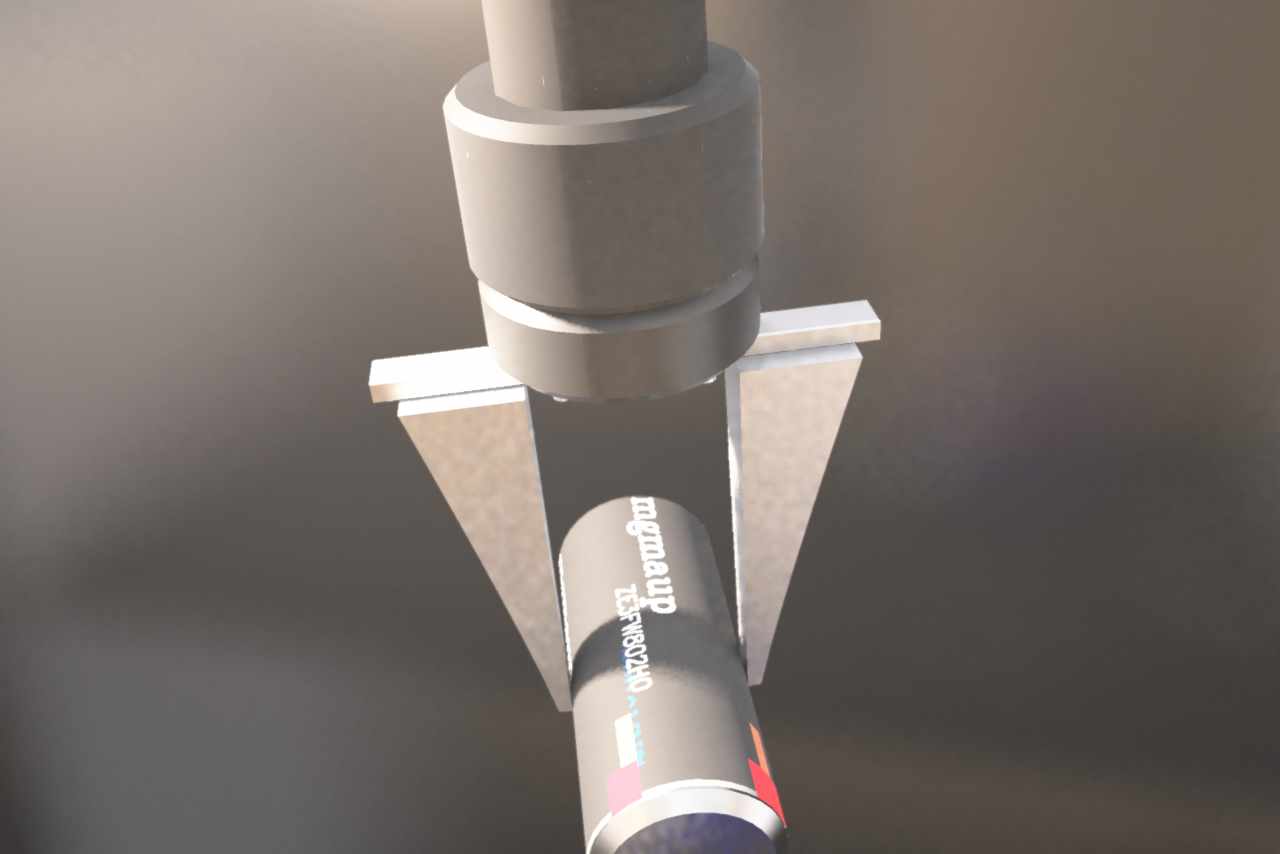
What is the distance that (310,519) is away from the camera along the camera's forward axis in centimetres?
64.1

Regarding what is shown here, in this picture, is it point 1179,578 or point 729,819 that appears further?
point 1179,578

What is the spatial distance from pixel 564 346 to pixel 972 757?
43.4 centimetres

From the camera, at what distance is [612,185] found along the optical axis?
245 millimetres

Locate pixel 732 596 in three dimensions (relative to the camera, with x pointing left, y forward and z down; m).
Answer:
(-0.046, 0.604, 0.084)

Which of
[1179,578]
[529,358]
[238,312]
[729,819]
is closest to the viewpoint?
[529,358]

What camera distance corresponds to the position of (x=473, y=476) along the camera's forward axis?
307 millimetres

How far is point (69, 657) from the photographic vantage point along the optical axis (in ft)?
2.388

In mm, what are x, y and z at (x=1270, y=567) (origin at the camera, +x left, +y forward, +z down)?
(-278, 535, 62)

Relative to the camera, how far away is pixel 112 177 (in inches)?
22.72

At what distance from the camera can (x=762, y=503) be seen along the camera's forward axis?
0.324 metres

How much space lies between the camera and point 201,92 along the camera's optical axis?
0.548m

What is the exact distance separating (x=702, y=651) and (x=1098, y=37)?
284mm

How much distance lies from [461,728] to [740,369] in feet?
1.455

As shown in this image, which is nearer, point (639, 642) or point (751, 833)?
point (751, 833)

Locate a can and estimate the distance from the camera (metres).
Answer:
[661,690], 0.332 metres

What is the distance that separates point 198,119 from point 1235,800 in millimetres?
589

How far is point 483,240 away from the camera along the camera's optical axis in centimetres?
26.6
